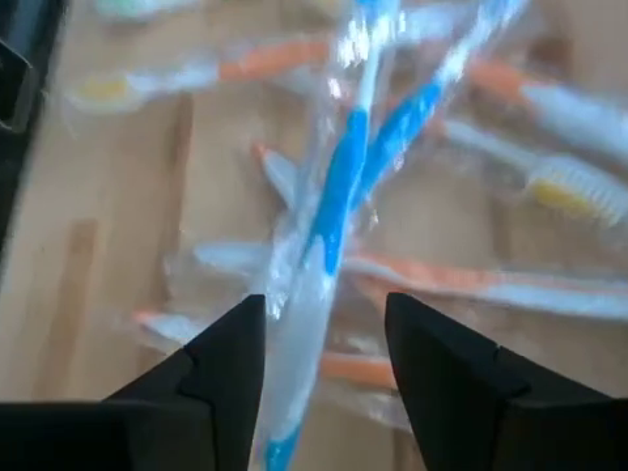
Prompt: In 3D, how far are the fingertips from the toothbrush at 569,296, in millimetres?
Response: 80

